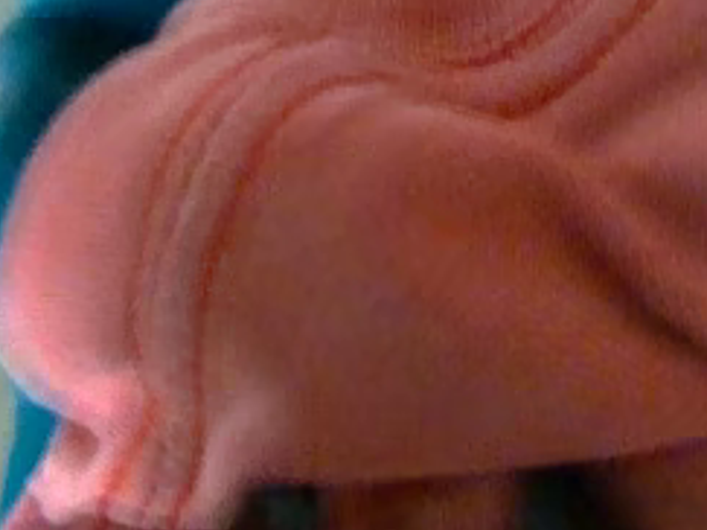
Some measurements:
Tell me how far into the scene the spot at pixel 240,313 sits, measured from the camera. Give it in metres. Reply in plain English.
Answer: The z-distance from the camera to the spot at pixel 240,313 is 0.092 m.
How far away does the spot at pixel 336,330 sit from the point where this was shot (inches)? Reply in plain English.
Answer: The spot at pixel 336,330 sits 3.5 in from the camera.
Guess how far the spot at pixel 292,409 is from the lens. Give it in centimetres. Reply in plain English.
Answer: From where the picture was taken, the spot at pixel 292,409 is about 9.1 cm away.
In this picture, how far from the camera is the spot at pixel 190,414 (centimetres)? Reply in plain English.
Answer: The depth of the spot at pixel 190,414 is 9.5 cm.
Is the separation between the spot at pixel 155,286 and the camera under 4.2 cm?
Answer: No.
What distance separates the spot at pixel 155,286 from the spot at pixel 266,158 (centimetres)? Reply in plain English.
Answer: The direct distance between the spot at pixel 155,286 and the spot at pixel 266,158 works out to 1.7 cm.
